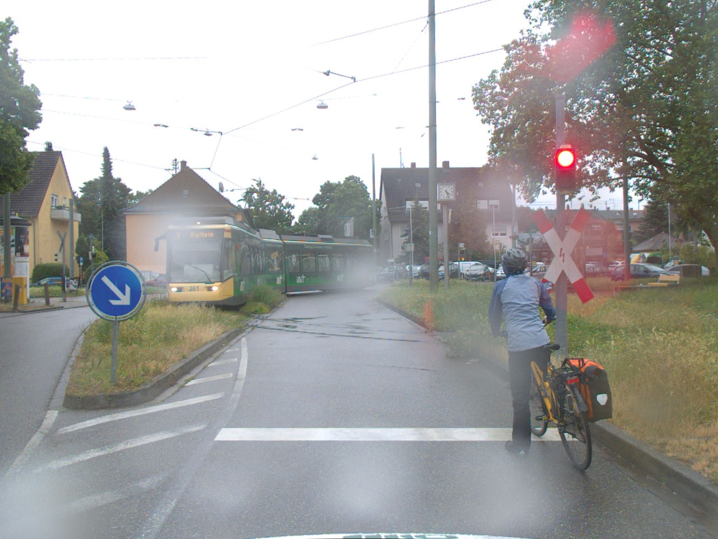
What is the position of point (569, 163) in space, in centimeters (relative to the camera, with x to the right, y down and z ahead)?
(1084, -518, 3724)

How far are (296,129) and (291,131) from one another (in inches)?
6.2

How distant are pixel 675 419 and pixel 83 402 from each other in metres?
6.09

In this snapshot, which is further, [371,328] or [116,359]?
[371,328]

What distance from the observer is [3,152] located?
2827 cm

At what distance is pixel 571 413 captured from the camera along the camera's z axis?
19.5ft

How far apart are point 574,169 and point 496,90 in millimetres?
30437

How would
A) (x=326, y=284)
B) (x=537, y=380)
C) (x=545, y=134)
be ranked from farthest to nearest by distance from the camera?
(x=326, y=284) → (x=545, y=134) → (x=537, y=380)

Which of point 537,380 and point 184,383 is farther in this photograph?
point 184,383

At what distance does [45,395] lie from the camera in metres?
8.39

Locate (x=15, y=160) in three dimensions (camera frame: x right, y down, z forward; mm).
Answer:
(-13414, -4045, 28310)

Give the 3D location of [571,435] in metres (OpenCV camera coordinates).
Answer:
(1.70, 1.27, 5.80)

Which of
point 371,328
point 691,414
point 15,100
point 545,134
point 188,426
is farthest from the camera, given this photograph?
point 545,134

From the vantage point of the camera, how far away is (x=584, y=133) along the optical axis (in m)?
36.7

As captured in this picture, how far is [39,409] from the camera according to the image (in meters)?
8.20

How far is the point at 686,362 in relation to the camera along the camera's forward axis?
718cm

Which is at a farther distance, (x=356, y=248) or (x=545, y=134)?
(x=356, y=248)

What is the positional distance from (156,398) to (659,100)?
1089 inches

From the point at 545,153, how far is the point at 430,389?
87.0 feet

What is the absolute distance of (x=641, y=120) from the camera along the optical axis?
112 ft

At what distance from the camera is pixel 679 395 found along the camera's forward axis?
22.6 ft

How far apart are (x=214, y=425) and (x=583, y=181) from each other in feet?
114

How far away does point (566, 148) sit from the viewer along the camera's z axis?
3331 centimetres
